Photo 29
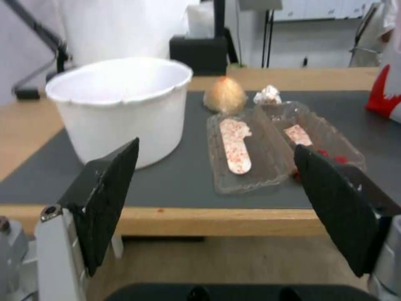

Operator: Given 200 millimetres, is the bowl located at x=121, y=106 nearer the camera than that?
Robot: No.
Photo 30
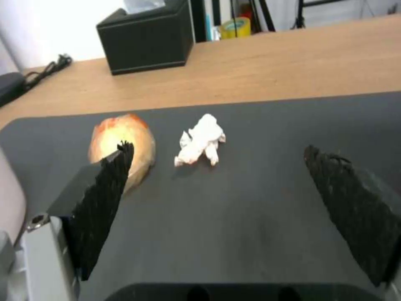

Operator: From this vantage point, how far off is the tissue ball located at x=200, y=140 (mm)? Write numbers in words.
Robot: Two hundred fifty-five millimetres.
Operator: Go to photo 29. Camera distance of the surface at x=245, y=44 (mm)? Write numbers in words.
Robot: Two thousand nine hundred seventy-eight millimetres.
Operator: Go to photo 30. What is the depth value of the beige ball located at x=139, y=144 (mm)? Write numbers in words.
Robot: Two hundred fifty-six millimetres.
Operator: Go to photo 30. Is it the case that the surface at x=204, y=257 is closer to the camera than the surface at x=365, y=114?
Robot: Yes.
